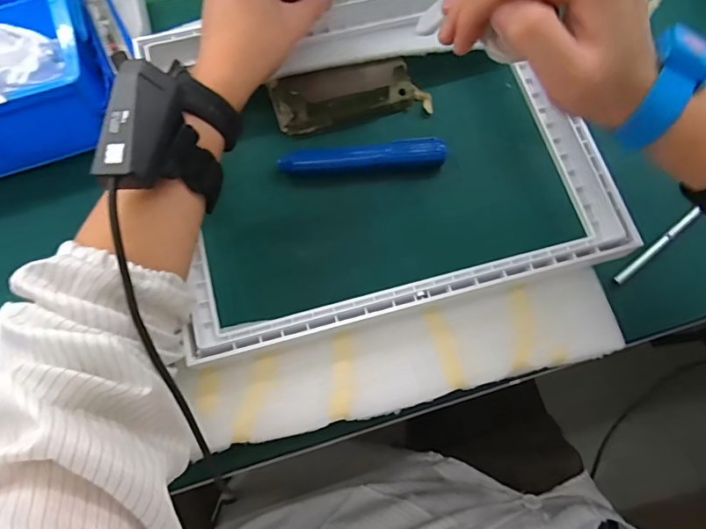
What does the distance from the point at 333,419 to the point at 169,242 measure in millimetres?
162

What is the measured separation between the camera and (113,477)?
23.0 centimetres

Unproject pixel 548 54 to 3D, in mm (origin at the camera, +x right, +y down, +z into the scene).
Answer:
(90, -97, 231)

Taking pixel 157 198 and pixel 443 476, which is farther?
pixel 443 476

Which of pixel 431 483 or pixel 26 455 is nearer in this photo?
pixel 26 455

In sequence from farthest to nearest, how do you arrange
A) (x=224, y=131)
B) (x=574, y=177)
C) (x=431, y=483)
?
(x=431, y=483) > (x=574, y=177) > (x=224, y=131)

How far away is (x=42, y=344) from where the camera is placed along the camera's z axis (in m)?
0.248

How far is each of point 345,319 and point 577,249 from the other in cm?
18.1

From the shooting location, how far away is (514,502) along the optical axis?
1.716 feet

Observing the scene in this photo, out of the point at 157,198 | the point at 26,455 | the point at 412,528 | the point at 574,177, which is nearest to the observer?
the point at 26,455

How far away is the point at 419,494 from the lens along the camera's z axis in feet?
1.730

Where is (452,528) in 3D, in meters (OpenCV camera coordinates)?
(0.095, 0.253, 0.480)

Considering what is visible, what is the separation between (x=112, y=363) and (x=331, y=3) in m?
0.318

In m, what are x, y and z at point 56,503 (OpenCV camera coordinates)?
(-0.132, 0.106, 0.221)

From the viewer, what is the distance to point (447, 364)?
0.359 metres

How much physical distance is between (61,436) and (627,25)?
32.0cm

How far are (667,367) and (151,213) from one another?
3.666ft

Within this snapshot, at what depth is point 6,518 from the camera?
0.679ft

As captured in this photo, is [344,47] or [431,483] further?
[431,483]

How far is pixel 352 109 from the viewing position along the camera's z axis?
448 mm

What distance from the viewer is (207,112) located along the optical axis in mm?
326

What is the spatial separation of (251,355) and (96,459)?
142 mm

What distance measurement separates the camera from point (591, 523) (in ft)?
1.607
